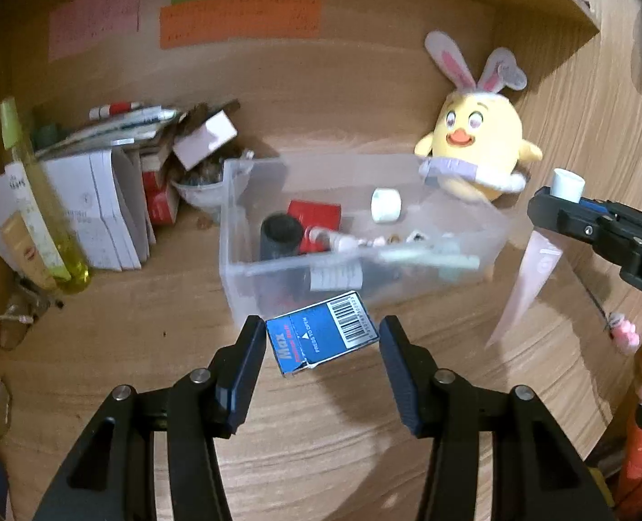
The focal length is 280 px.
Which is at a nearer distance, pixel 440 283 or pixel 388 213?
pixel 440 283

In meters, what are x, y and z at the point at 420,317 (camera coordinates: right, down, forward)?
(0.090, 0.052, 0.238)

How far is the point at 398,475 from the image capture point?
0.451ft

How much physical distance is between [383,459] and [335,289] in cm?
12.9

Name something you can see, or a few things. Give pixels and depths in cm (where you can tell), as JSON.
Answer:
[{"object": "clear bin", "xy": [242, 213]}, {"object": "blue box", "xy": [319, 336], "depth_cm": 12.2}, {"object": "wooden desk", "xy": [142, 322], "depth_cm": 21.0}]

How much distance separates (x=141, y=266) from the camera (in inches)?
10.22

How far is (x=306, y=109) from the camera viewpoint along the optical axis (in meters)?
0.356

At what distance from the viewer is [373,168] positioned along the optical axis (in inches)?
12.50

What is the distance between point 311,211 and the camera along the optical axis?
0.290 metres

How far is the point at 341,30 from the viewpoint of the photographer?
0.932 feet

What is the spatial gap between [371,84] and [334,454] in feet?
1.453

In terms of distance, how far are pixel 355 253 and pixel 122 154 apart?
8.81 inches

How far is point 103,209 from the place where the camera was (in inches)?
7.82

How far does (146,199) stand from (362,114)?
1.071ft

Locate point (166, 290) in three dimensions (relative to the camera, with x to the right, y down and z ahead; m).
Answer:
(-0.150, 0.030, 0.240)

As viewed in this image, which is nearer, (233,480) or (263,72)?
(233,480)

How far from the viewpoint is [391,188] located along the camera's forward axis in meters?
0.345

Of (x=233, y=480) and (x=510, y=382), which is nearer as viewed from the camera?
(x=233, y=480)
